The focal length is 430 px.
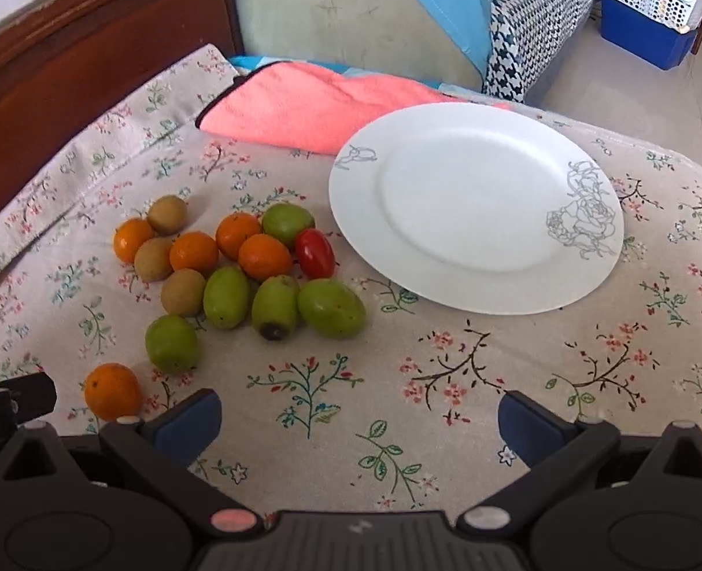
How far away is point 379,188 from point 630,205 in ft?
0.668

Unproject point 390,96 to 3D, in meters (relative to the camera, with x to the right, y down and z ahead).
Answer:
(0.034, -0.165, 0.351)

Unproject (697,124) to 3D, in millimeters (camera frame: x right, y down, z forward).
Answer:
(1095, -518, 965)

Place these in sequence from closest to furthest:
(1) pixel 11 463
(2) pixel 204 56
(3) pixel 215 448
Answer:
1. (1) pixel 11 463
2. (3) pixel 215 448
3. (2) pixel 204 56

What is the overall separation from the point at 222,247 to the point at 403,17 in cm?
31.6

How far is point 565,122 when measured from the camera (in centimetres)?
35.9

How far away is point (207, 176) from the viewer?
1.084ft

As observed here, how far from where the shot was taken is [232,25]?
48.1 centimetres

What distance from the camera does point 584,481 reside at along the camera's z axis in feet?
0.218

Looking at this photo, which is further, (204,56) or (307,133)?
(204,56)

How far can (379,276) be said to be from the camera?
25.4 cm

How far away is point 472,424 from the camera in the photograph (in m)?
0.199

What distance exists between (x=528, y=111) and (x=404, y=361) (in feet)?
0.967

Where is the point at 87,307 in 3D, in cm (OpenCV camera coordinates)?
(-18.4, 1.5, 25.9)

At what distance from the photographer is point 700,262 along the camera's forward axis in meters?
0.249

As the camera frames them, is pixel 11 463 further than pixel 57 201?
No

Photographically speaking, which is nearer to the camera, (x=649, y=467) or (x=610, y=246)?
(x=649, y=467)

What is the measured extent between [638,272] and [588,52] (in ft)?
4.812

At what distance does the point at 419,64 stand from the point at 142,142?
0.991 ft

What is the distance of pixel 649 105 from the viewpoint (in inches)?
40.24

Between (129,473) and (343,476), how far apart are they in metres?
0.137

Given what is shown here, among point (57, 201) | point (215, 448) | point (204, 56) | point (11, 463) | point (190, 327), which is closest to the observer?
point (11, 463)

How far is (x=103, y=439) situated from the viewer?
0.075 meters
